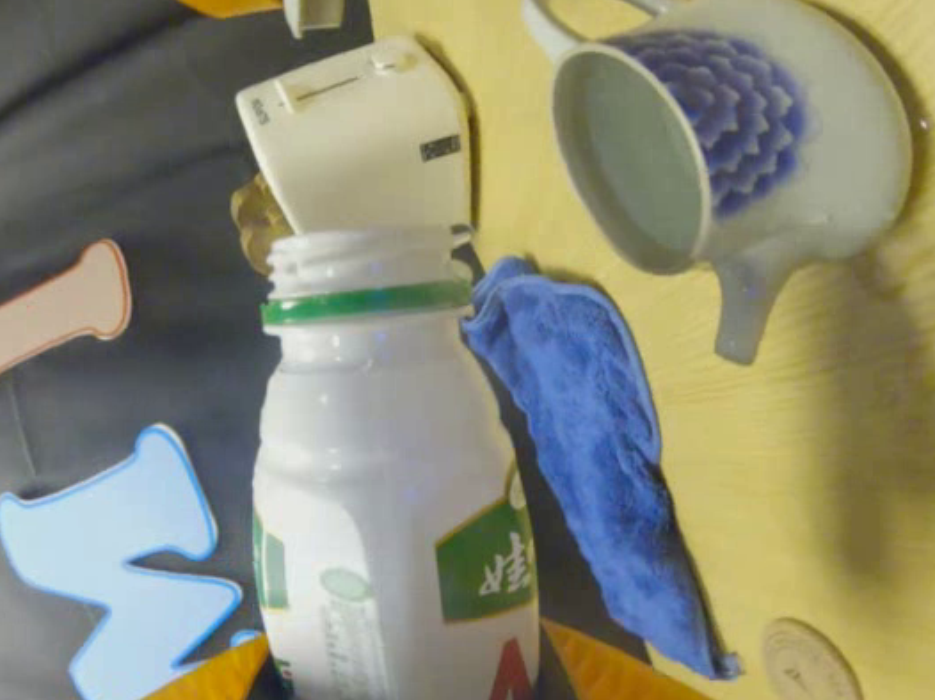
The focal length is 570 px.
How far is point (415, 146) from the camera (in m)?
0.383
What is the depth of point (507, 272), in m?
0.416
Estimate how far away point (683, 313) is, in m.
0.241
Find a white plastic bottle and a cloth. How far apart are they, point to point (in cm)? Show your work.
White plastic bottle: at (391, 525), depth ≈ 9.2 cm
Cloth: at (550, 338), depth ≈ 39.4 cm
Gap across the image ≈ 12.8 cm
Depth gap = 39.4 − 9.2 = 30.2 cm
Straight-line distance = √(gap across the image² + depth gap²) = √(12.8² + 30.2²) = 32.8 cm
